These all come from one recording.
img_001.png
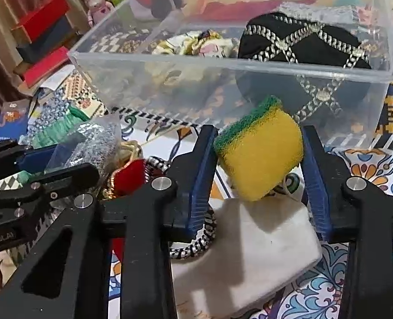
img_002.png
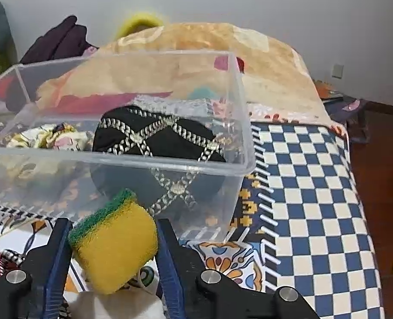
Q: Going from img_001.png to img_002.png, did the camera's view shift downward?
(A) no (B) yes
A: (A)
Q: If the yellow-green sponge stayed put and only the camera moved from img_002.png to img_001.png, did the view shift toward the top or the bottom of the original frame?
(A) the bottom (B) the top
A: (A)
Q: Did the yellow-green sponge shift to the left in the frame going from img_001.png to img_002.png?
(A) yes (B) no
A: (A)
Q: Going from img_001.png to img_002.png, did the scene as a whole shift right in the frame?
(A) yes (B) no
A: (B)
